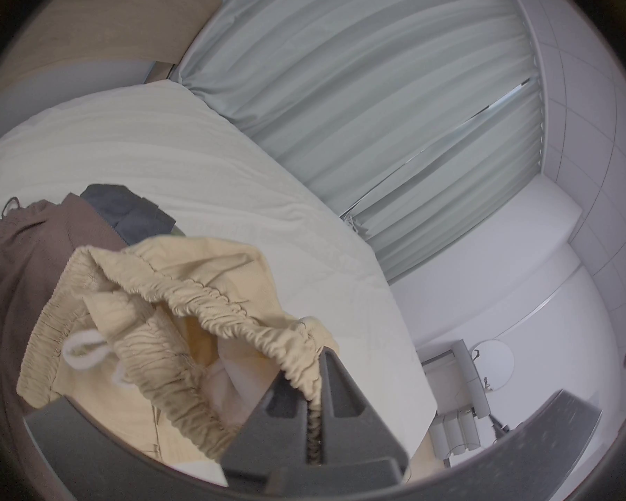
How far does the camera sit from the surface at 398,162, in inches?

44

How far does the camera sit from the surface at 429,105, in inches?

33

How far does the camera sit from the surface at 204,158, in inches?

18

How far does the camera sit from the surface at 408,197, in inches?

52

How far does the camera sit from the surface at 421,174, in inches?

47

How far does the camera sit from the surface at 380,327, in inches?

29

